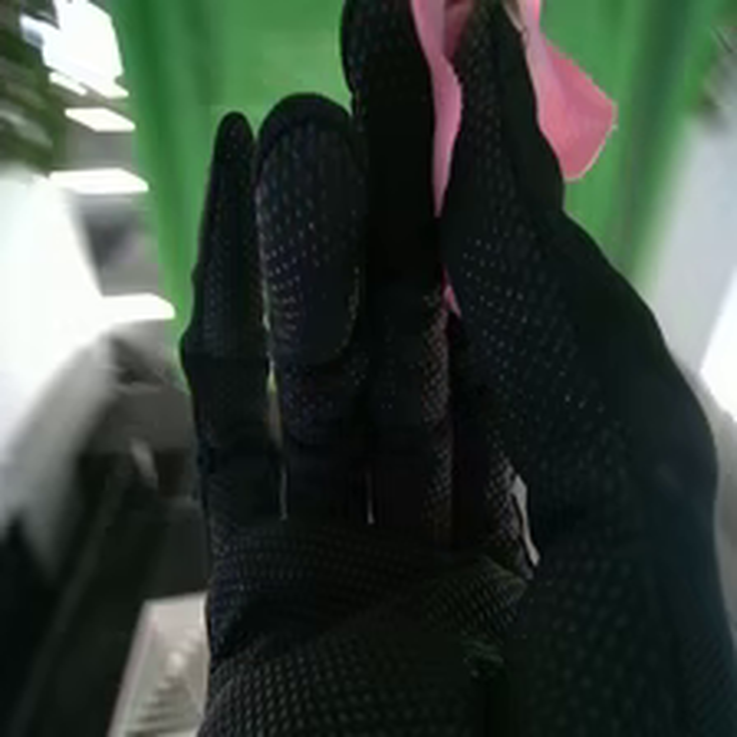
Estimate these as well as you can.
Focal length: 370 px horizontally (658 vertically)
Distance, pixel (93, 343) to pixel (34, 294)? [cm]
About 53.0 centimeters.
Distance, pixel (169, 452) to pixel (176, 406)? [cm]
About 24.8 centimeters.
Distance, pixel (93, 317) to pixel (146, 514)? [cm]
About 91.9 centimeters.
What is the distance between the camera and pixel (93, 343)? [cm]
About 276.4 centimeters.
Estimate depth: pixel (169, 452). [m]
About 2.958 meters.
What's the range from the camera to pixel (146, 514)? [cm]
About 275.4 centimeters.
